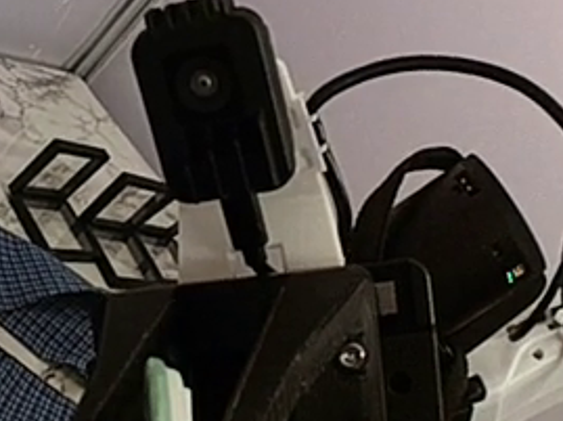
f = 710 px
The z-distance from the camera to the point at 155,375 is 10.3 cm.
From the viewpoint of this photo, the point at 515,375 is 31.9 cm away.
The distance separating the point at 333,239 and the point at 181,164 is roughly 5.3 cm.
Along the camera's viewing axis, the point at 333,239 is 21.5 cm out.
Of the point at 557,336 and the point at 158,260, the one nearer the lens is the point at 557,336.
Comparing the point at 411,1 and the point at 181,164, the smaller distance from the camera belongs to the point at 181,164.
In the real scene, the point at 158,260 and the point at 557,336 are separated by 46.4 cm, point to point.
